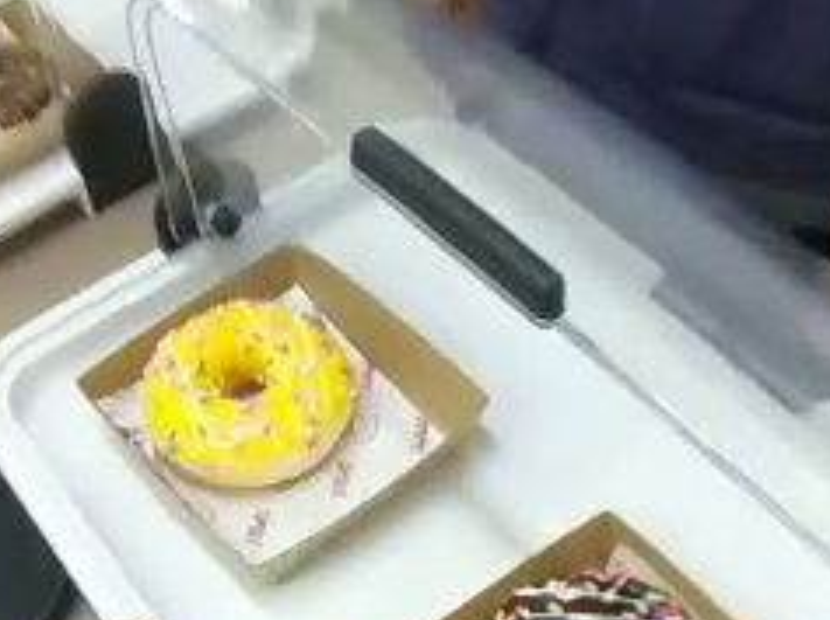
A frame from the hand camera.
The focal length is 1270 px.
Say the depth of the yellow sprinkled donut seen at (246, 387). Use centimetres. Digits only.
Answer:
56.4
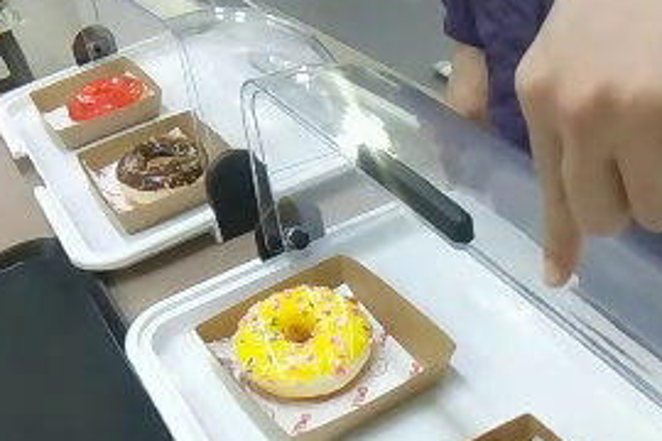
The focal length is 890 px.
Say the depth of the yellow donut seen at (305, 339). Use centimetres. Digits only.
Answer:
60.9
